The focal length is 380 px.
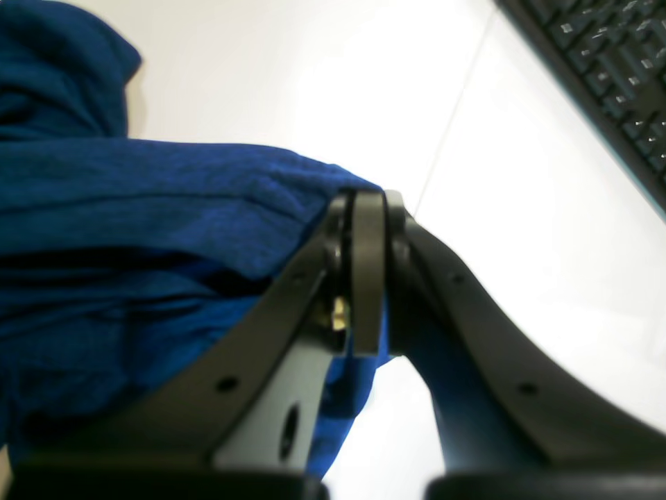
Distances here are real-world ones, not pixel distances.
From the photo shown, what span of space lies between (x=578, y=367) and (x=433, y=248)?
29.4cm

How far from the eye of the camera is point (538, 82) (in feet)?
0.943

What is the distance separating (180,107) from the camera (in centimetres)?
23.8

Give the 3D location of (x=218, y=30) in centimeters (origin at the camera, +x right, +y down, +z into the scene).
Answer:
(-6.9, -13.4, 24.1)

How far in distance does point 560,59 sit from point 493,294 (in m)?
0.190

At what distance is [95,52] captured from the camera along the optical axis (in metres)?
0.185

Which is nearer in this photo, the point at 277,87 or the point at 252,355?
the point at 252,355

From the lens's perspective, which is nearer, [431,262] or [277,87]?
[431,262]

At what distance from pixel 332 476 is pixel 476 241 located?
0.194 metres

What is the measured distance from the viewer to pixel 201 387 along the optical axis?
5.9cm

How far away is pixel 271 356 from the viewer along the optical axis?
2.54 inches

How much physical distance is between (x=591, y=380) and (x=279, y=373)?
344 millimetres

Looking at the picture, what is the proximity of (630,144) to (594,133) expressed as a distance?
0.097ft

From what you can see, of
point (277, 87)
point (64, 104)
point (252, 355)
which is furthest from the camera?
point (277, 87)

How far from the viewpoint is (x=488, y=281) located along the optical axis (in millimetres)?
281

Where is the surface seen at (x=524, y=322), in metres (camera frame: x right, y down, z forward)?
(0.152, 0.058, 0.287)

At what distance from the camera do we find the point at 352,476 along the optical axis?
26.1cm

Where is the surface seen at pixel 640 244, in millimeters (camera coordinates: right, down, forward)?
(276, -5, 311)

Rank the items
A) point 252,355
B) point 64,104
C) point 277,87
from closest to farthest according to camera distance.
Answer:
point 252,355, point 64,104, point 277,87

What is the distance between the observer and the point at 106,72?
7.62 inches

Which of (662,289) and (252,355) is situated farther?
(662,289)

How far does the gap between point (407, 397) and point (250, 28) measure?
267mm

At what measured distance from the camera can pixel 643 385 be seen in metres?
0.314
